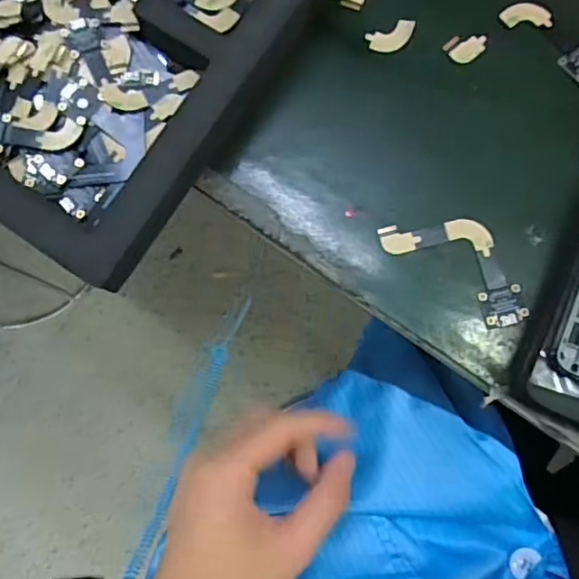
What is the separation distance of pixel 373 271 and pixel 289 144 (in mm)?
82

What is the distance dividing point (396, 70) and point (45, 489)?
941mm

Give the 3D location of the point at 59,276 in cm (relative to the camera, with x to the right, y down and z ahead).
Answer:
(-40.6, -2.3, 104.7)

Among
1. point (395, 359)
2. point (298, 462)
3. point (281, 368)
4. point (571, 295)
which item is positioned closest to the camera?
point (571, 295)

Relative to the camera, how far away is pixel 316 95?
0.319m

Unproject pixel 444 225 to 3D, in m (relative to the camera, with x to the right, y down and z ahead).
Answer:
(0.078, -0.033, 0.299)

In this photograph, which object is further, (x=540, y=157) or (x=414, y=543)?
(x=414, y=543)

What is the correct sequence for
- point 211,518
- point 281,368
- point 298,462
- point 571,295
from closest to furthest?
point 571,295, point 211,518, point 298,462, point 281,368

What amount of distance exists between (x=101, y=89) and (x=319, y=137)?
0.378ft

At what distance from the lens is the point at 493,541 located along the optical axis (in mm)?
371

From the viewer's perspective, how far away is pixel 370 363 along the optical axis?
421 millimetres

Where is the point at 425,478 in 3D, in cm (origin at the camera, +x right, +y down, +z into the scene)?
(8.2, 11.4, 35.7)

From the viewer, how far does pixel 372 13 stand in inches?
12.35

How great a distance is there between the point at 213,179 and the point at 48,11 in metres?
0.125

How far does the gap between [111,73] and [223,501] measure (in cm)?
22.7

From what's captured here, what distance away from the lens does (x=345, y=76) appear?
318mm

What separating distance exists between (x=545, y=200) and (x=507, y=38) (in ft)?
0.287

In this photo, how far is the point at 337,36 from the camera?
317 millimetres

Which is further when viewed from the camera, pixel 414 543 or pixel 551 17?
pixel 414 543

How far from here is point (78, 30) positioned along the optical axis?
30.6 cm

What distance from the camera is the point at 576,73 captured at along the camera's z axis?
0.302 m

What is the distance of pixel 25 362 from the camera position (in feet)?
3.377
